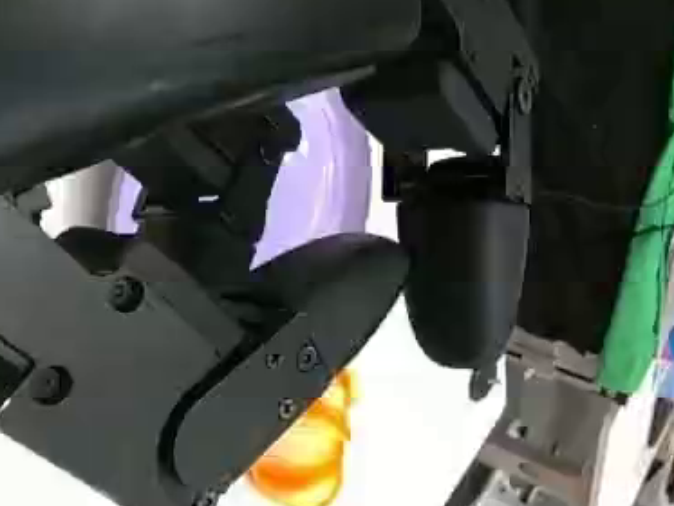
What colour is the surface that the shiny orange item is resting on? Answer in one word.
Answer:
White
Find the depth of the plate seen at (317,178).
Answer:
Estimated at 45.5 centimeters.
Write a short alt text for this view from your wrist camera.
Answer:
Black gripper above a white work surface
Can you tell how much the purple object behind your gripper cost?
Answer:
No, I can't tell its price from a photo.
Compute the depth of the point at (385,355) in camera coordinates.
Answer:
Approximately 58.4 centimeters.
